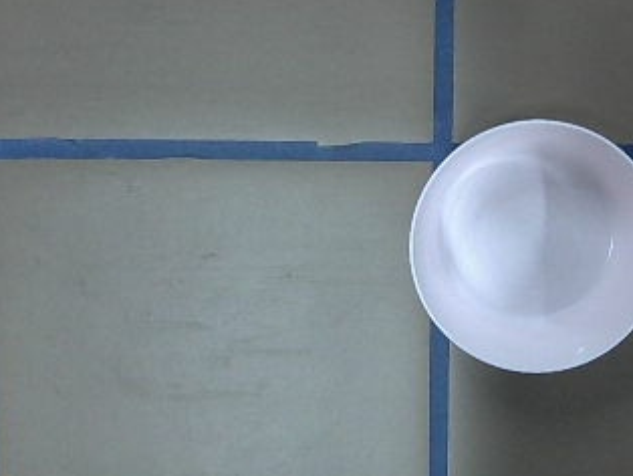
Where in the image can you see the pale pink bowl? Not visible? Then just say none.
(x=537, y=245)
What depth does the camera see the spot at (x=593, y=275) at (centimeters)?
45.9 centimeters
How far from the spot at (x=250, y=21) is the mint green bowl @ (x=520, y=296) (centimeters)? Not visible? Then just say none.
none
